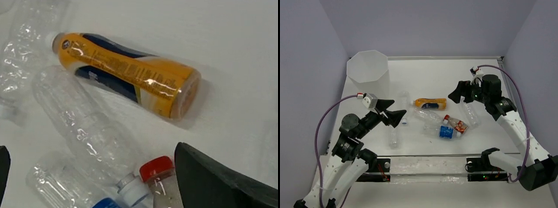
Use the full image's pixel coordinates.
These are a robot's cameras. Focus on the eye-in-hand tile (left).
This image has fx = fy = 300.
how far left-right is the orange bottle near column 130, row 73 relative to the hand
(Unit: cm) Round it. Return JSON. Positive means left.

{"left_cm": -4}

